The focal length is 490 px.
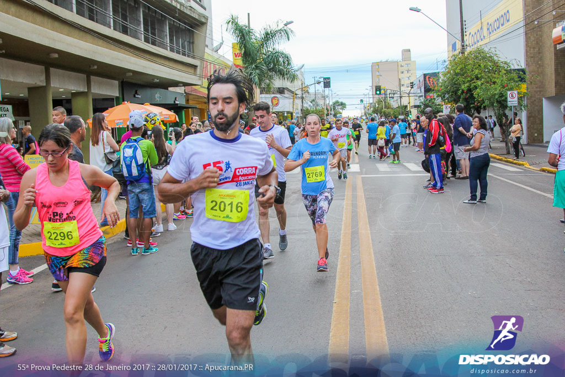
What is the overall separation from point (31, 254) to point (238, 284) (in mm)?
6133

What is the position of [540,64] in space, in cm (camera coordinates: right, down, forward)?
(1452, -694, 2773)

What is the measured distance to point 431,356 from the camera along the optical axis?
3.60m

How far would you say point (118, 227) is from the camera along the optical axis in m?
9.50

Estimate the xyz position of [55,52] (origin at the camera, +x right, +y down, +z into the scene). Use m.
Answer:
(-6.68, -4.01, 14.53)

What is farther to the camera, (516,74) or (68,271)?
(516,74)

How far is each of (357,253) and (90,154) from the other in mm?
4932

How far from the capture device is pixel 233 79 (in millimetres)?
3352

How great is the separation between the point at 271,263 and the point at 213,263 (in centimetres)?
339

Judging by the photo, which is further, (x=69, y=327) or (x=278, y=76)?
(x=278, y=76)

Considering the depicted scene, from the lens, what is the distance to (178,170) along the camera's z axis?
318 cm

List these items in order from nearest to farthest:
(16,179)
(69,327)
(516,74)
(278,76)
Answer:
(69,327), (16,179), (516,74), (278,76)

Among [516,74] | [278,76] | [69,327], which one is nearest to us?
[69,327]

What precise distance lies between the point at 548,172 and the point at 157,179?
13147 mm

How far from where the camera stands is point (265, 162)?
3496mm

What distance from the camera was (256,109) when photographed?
6922 millimetres

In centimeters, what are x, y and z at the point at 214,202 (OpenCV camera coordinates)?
(-44, 9, 316)

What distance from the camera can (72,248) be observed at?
3598 millimetres

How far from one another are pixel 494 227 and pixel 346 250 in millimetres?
2957

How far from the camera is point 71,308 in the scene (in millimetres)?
3338

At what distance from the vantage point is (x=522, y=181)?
13852mm

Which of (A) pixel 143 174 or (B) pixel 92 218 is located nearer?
(B) pixel 92 218

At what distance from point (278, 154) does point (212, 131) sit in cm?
395
